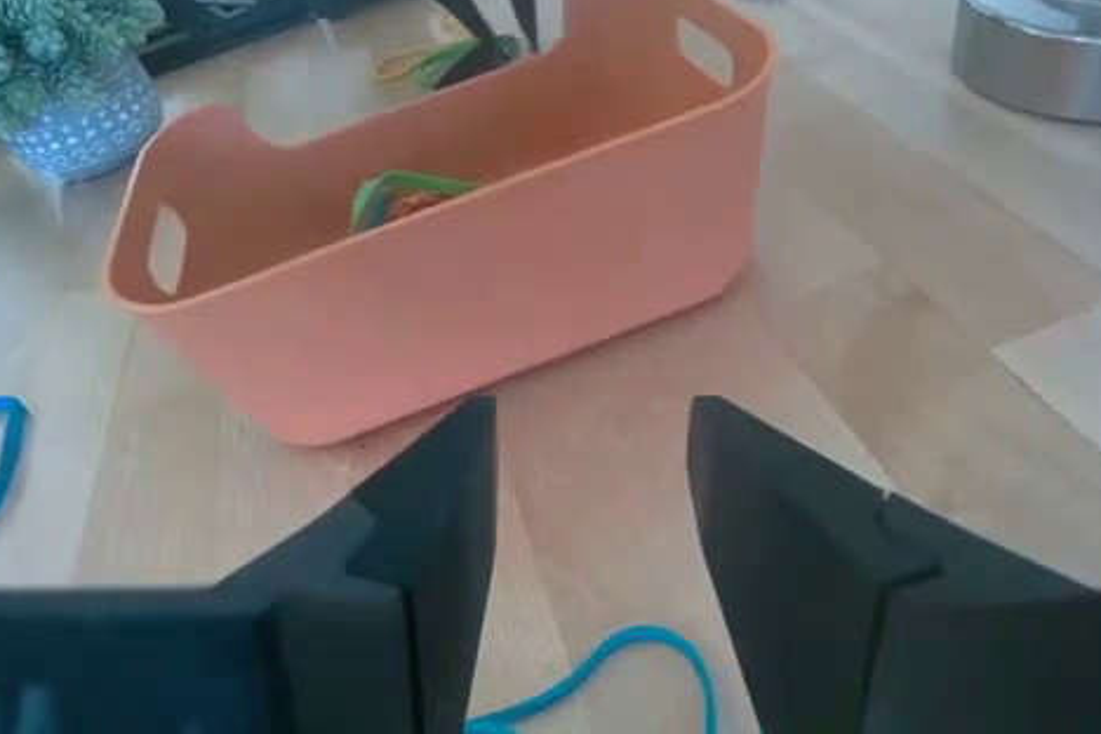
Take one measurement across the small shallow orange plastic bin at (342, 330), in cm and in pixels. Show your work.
Real span ≈ 17.2 cm
Opposite edges: (147, 320), (765, 92)
Span in pixels = √((765 − 147)² + (320 − 92)²) = 659 px
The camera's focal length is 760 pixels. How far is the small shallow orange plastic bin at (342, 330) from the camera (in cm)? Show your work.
Distance = focal length × real span / span in pixels = 760 × 17.2 / 659 = 19.8 cm
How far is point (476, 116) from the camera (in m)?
0.330
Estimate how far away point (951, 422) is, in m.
0.206
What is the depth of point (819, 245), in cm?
27.3
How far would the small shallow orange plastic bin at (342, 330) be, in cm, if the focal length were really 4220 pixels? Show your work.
Distance = focal length × real span / span in pixels = 4220 × 17.2 / 659 = 110.1 cm
